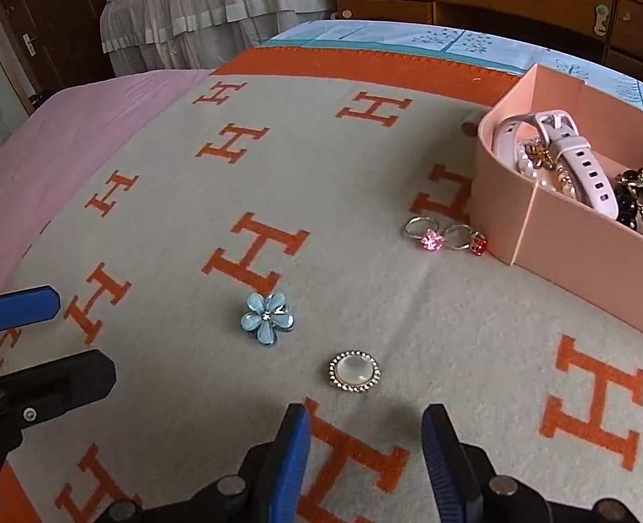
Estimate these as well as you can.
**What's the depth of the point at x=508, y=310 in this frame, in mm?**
141 millimeters.

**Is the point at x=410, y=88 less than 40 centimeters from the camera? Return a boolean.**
True

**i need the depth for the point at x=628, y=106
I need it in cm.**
15.4 centimeters.

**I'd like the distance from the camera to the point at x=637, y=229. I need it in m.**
0.139 meters.

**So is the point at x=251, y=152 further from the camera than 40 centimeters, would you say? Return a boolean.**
False

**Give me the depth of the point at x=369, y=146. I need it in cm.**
22.8 centimeters.

